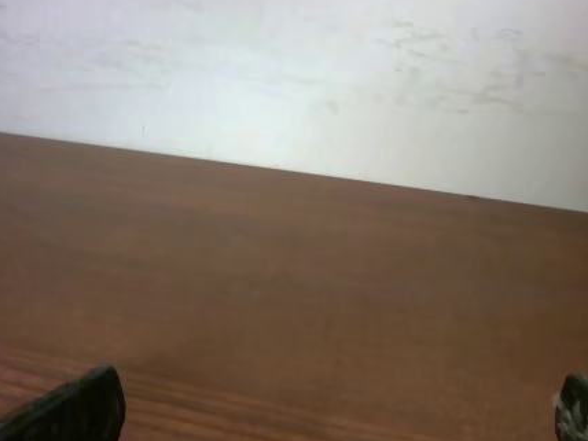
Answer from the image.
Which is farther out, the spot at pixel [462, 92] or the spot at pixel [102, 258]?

The spot at pixel [462, 92].

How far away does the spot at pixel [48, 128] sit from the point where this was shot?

69.4 cm.

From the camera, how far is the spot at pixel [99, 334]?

34.8 cm.

